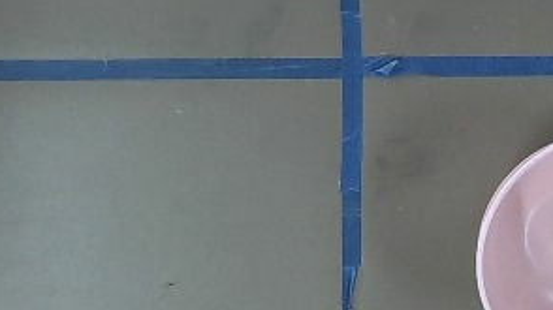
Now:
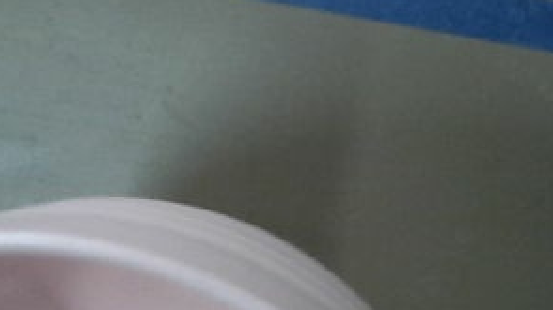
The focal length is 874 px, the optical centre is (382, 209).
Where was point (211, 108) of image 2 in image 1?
[502, 124]
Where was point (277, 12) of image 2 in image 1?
[526, 80]
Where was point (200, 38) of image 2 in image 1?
[495, 96]
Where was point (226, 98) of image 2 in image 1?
[508, 119]
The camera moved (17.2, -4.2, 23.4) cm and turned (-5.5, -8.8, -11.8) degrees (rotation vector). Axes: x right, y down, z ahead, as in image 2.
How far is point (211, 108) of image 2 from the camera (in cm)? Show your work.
In image 1: (502, 124)
Lens distortion: small
Corrected for the turn = (502, 124) rotated by (5.5, 8.8, 11.8) degrees = (669, 76)
Disparity in x = 669 - 211 = 458 px
Pixels from centre = 669 - 382 = 287 px
Depth = (focal length × move right - pixels from centre × move ahead) / disparity = (874 × 17.2 - 287 × 23.4) / 458 = (15032.8 - 6715.8) / 458 = 8317 / 458 = 18.2 cm
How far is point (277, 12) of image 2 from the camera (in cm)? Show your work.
In image 1: (526, 80)
Lens distortion: small
Corrected for the turn = (526, 80) rotated by (5.5, 8.8, 11.8) degrees = (706, 35)
Disparity in x = 706 - 277 = 429 px
Pixels from centre = 706 - 382 = 324 px
Depth = (focal length × move right - pixels from centre × move ahead) / disparity = (874 × 17.2 - 324 × 23.4) / 429 = (15032.8 - 7581.6) / 429 = 7451.2 / 429 = 17.4 cm
